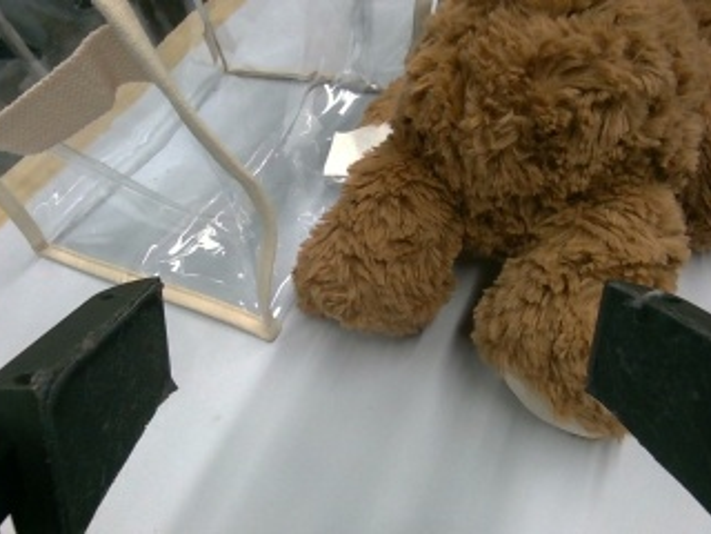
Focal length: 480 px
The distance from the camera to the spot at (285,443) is 23.8 centimeters.
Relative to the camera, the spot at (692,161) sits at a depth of 19.6 centimeters.
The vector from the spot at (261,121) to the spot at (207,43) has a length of 14.1 centimeters.
